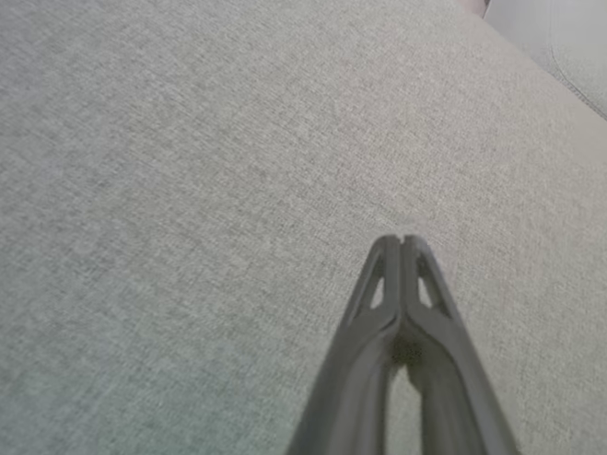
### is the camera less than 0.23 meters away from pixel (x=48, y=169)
yep

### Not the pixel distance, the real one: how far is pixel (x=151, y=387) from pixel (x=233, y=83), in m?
0.118

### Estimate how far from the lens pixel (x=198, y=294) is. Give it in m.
0.147

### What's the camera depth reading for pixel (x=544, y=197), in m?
0.233

